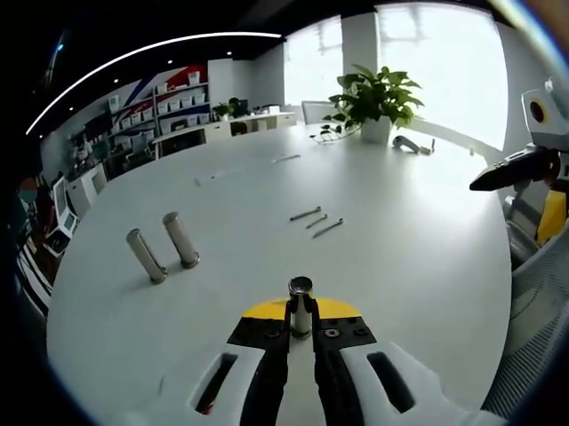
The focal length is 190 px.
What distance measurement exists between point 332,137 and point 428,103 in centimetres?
191.0

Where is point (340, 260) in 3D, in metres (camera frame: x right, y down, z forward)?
(0.047, 0.047, 0.197)

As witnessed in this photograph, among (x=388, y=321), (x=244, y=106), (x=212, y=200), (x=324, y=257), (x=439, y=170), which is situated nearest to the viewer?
(x=388, y=321)

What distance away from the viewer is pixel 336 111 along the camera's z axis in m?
1.561

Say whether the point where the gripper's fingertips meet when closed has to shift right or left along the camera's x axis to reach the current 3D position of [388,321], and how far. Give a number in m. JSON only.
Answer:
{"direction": "right", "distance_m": 0.075}

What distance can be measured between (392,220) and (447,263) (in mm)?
105

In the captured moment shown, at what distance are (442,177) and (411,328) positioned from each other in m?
0.476

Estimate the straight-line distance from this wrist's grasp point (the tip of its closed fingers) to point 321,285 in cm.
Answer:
5.9

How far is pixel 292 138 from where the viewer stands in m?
0.750

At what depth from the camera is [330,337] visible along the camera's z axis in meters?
0.066

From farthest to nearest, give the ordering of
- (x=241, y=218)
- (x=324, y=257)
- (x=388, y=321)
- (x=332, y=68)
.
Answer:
(x=332, y=68) > (x=241, y=218) > (x=324, y=257) > (x=388, y=321)

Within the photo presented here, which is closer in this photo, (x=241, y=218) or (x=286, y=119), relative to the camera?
(x=241, y=218)

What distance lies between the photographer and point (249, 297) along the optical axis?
160 millimetres

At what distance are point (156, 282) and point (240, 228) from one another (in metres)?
0.135

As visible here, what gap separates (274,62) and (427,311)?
495.5 centimetres

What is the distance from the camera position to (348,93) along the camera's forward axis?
67.6 cm

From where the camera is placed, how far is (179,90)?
10.272ft

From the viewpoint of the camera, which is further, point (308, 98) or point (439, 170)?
point (308, 98)

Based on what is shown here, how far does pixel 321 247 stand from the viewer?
0.215 m

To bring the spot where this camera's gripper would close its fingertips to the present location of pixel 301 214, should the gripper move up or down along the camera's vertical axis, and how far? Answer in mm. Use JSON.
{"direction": "up", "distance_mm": 63}

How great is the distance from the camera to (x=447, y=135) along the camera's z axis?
1.493 m

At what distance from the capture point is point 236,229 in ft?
0.807

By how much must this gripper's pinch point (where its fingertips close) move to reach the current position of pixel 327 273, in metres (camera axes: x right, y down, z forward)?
(0.027, -0.002, 0.067)

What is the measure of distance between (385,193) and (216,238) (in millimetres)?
295

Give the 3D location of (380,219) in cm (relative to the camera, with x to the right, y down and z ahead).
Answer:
(12.1, 0.3, 25.7)

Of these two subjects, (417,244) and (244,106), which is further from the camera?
(244,106)

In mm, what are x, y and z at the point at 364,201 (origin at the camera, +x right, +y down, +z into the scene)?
(113, -26, 299)
